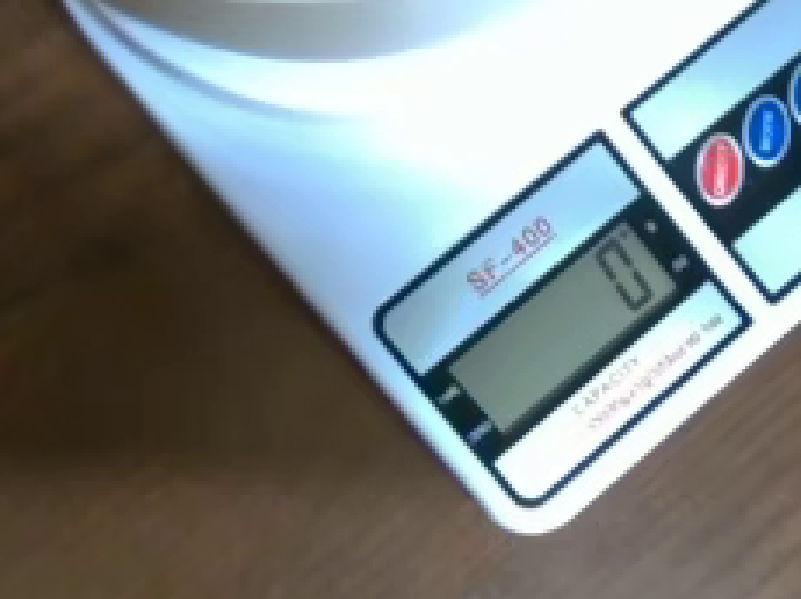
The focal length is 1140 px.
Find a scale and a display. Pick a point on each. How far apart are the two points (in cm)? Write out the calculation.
Scale: at (565, 203), depth ≈ 25.2 cm
Display: at (611, 283), depth ≈ 25.3 cm
Offset in the image plane ≈ 2.0 cm
Depth offset = 25.3 - 25.2 = 0.1 cm
Distance = sqrt(offset in the image plane^2 + depth offset^2) = sqrt(2.0^2 + 0.1^2) = 2.0 cm
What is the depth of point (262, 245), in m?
0.246
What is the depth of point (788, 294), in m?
0.259
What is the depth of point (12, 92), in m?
0.265
